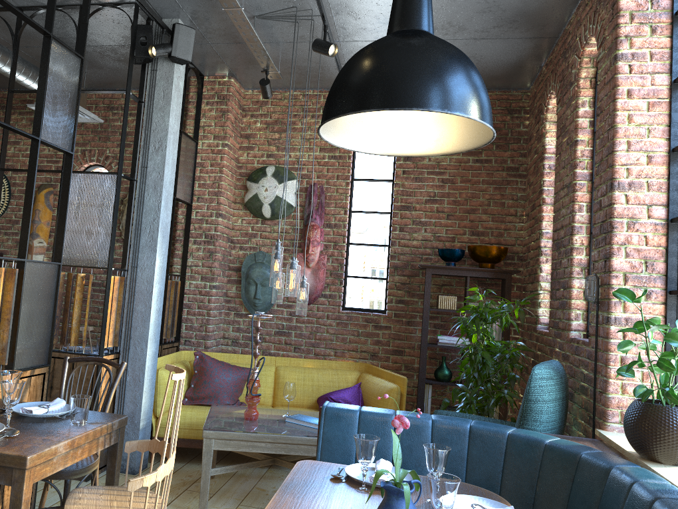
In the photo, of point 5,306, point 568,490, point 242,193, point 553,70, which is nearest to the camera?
point 568,490

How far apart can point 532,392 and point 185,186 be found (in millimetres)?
3430

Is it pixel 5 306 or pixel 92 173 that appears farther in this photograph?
pixel 92 173

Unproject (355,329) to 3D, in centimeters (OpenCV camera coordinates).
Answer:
(15, 69, 544)

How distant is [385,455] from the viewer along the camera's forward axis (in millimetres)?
2787

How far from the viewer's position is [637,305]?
116 inches

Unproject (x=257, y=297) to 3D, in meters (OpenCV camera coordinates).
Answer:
(-0.76, 0.40, 5.44)

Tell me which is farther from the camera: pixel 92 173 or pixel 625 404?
pixel 92 173

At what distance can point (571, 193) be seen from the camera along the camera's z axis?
3789 millimetres

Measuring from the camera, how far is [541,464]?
8.44ft

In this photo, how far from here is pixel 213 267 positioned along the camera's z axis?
5.26 m

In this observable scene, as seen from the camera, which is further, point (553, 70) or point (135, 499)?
point (553, 70)

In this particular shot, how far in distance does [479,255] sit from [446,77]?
3.58 metres

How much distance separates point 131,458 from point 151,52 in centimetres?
287

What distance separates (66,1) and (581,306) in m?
4.05

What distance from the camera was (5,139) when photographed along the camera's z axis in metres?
4.09

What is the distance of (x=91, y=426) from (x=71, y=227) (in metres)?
1.97

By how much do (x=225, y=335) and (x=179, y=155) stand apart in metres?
1.77

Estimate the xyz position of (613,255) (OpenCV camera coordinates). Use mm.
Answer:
(1328, 4, 2989)

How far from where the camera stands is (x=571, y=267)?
3.71 meters

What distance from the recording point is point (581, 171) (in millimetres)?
3741

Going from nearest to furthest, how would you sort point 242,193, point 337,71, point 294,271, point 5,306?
point 5,306 → point 294,271 → point 337,71 → point 242,193

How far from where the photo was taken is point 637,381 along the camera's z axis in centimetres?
293
